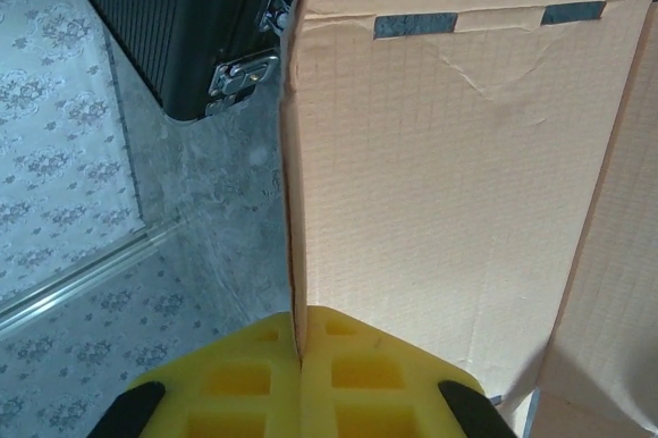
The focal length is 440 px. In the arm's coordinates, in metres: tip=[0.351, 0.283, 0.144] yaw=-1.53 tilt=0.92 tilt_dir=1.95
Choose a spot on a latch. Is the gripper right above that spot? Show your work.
Latch: at (244, 75)
Where the gripper would land: (576, 117)
Error right in the picture ≈ -0.144 m
Error up in the picture ≈ -0.028 m (measured parallel to the ground, though from here the point appears above the landing spot)
Picture right, in the arm's axes = (cos(yaw), sin(yaw)) = (cos(-1.53), sin(-1.53)) = (0.041, -0.999)
Picture up, in the arm's axes = (-sin(yaw), cos(yaw)) = (0.999, 0.041)
Move = error right · picture right + error up · picture up = -0.144 · (0.041, -0.999) + (-0.028) · (0.999, 0.041) = (-0.034, 0.143) m
New position = tip + move = (0.351, 0.283) + (-0.034, 0.143) = (0.317, 0.426) m
Distance to move = √((-0.034)² + 0.143²) = 0.147 m
Lined up (within 0.02 m)? 0.147 ≥ 0.02, so no
